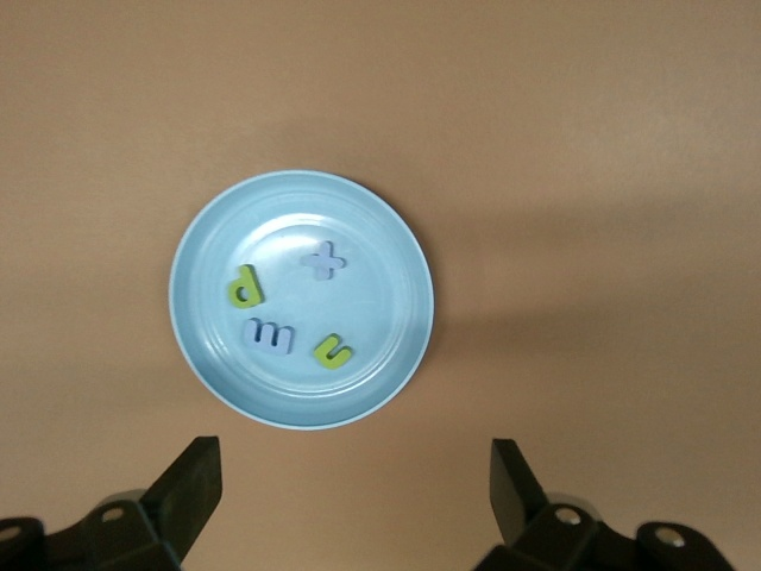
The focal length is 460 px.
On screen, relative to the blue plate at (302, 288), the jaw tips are lower.
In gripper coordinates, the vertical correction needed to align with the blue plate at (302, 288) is 2 inches up.
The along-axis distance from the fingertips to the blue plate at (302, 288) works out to 8 inches.
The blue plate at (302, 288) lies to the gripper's left.
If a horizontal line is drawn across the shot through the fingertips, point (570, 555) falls below it.
